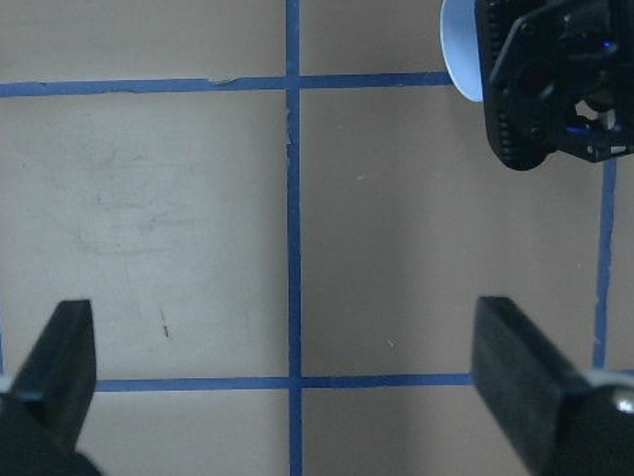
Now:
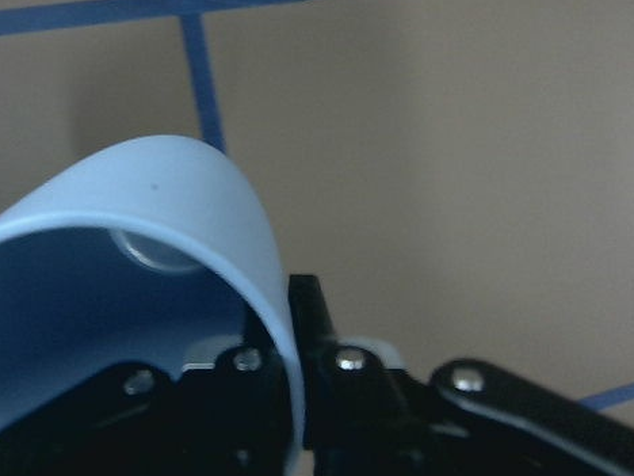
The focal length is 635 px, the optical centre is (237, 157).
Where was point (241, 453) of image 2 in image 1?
on the gripper
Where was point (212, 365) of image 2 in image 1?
on the gripper
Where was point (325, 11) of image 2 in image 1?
out of view
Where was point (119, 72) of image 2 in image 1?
out of view
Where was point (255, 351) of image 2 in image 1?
on the gripper
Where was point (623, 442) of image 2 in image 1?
on the gripper
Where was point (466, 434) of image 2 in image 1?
on the gripper
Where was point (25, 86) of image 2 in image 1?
out of view
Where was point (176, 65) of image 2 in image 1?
out of view
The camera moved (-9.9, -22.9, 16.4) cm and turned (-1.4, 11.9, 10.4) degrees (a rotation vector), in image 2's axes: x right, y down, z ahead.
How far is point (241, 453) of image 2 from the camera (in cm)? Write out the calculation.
In image 1: it moves with the camera, so can't triangulate
Estimated depth ≈ 8.3 cm
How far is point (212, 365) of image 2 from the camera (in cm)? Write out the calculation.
In image 1: it moves with the camera, so can't triangulate
Estimated depth ≈ 11.1 cm
